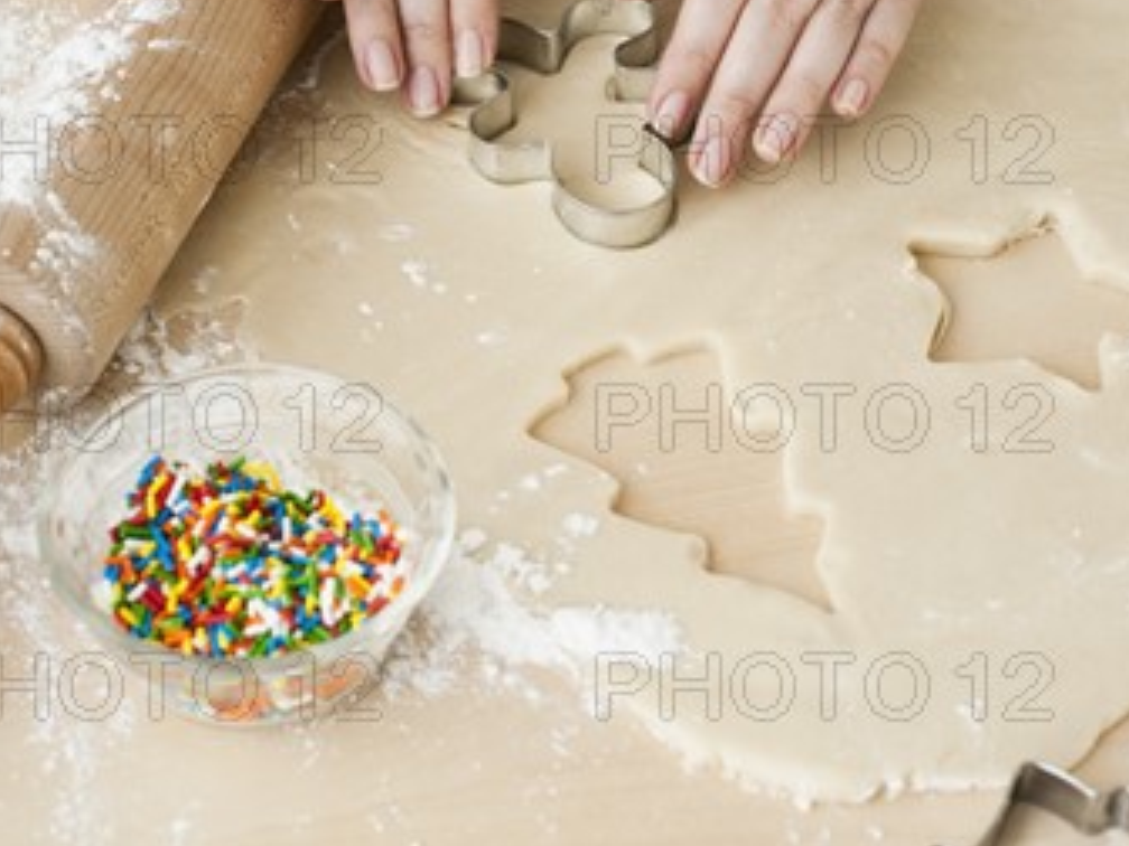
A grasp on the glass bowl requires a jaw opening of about 86 mm.
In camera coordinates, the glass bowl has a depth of 734 mm.
